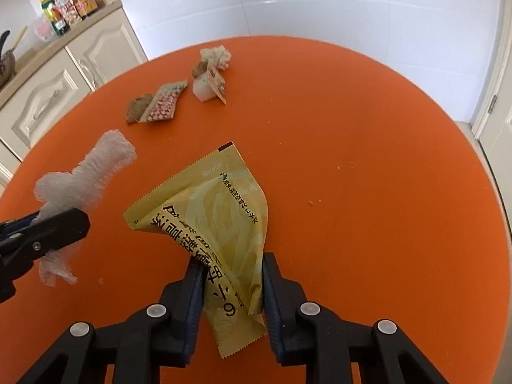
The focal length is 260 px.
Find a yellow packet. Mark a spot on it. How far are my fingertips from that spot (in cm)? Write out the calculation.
Where the fingertips would meet: pixel (231, 265), depth ≈ 12.9 cm
Yellow packet: pixel (213, 207), depth ≈ 10.5 cm
Forward = object depth − fingertip depth = 10.5 − 12.9 = -2.4 cm
Right of the fingertips ≈ -0.7 cm
Down from the fingertips ≈ -3.1 cm
Total distance = √(forward² + right² + down²) = √((-2.4)² + (-0.7)² + (-3.1)²) = 4.0 cm
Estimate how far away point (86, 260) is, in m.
0.174
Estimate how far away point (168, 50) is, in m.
1.111
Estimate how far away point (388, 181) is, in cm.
14.6
